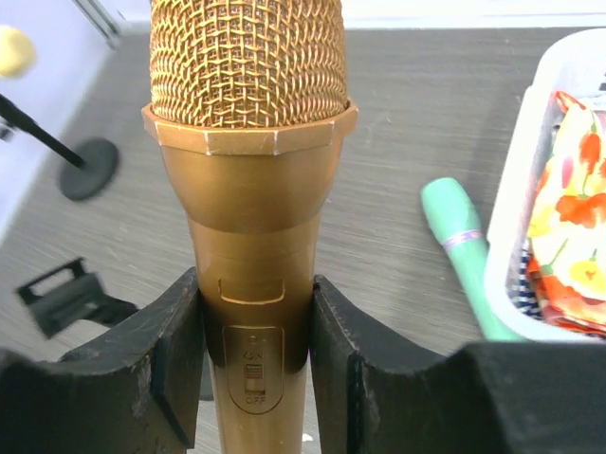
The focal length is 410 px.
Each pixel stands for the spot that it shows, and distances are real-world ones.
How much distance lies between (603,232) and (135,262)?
1.611 feet

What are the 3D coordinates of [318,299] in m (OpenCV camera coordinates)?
(0.004, 0.021, 0.118)

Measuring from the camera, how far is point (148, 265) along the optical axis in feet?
1.705

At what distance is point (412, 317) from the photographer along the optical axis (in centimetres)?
40.4

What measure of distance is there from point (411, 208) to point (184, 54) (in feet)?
1.306

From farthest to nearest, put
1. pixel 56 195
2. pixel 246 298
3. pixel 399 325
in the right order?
pixel 56 195 → pixel 399 325 → pixel 246 298

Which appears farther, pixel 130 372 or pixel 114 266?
pixel 114 266

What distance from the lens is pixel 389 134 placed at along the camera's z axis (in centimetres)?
49.6

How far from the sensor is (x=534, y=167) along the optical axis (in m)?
0.332

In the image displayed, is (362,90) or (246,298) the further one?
(362,90)

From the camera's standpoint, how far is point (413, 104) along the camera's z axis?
50.3cm

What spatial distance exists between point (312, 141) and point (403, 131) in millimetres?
436

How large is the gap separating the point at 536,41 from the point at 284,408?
524 mm

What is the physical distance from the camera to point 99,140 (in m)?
0.627

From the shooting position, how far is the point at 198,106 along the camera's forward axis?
0.254ft

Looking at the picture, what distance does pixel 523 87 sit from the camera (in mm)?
470

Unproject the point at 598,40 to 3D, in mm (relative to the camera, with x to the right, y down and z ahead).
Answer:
(237, -150, 351)

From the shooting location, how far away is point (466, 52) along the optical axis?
0.511 meters

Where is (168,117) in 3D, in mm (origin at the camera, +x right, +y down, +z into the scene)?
(-28, -23, 83)

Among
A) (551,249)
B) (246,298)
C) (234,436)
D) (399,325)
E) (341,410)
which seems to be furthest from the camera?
(399,325)

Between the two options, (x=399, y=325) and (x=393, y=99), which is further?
(x=393, y=99)

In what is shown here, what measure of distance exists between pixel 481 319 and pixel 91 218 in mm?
526

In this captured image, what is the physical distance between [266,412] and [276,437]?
14 millimetres
